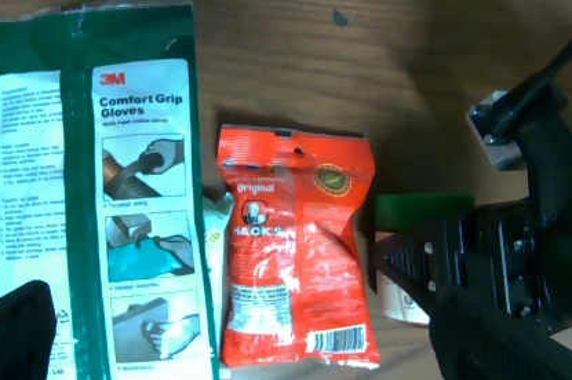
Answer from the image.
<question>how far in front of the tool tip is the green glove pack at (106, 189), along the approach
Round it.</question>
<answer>about 16 cm</answer>
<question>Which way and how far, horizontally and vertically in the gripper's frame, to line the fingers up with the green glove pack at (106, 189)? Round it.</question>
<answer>left by 8 cm, then down by 7 cm</answer>
